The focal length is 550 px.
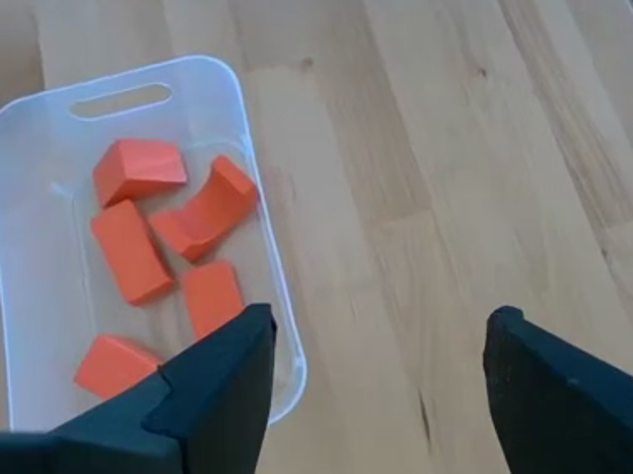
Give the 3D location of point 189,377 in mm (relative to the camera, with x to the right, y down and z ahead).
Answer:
(-17, 19, 73)

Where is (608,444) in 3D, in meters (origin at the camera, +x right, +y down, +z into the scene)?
(0.034, 0.025, 0.063)

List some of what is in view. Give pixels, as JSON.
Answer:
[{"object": "clear plastic tray", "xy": [12, 131]}]

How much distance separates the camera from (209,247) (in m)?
0.35

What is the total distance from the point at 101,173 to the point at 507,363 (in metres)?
0.32

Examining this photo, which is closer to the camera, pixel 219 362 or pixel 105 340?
pixel 219 362

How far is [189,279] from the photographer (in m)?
0.33

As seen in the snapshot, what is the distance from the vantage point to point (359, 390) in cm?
32.4

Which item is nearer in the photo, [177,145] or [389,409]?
[389,409]

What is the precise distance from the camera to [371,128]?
0.37 m

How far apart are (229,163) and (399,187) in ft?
0.37

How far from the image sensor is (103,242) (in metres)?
0.34

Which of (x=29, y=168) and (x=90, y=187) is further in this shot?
(x=90, y=187)

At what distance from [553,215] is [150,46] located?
0.31 meters

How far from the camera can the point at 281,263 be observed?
0.35m

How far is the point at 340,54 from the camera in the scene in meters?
0.39

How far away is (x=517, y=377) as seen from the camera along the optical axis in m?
0.09

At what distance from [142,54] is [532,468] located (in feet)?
1.29
